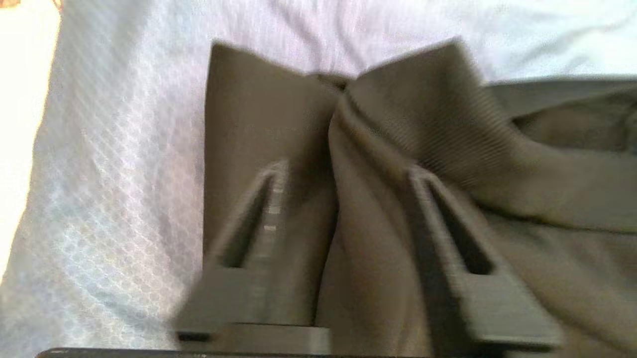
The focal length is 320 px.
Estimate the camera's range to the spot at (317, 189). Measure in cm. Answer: About 21.8 cm.
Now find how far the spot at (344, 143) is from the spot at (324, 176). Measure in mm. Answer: About 29 mm.
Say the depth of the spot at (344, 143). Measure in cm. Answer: About 20.8 cm.
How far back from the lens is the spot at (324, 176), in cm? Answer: About 22.3 cm.
